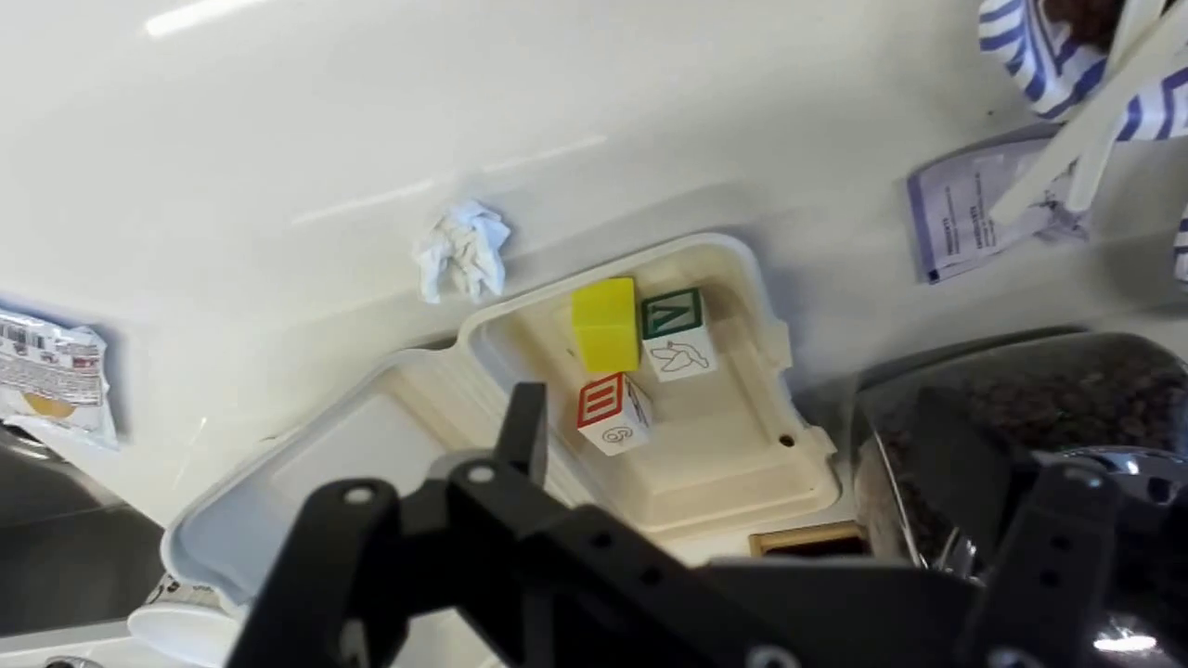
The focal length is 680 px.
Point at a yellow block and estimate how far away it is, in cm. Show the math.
Location: (606, 326)
Edge pixels: (572, 328), (640, 323)
Size in the image = √((640 − 572)² + (328 − 323)²) = 68 px
Real size ≈ 3.3 cm
Distance = focal length × real size / size in the image = 680 × 3.3 / 68 = 33.0 cm
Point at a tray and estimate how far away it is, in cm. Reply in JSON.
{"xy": [720, 440], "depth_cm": 41.9}
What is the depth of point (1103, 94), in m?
0.227
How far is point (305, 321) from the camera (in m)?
0.357
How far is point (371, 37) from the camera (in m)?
0.256
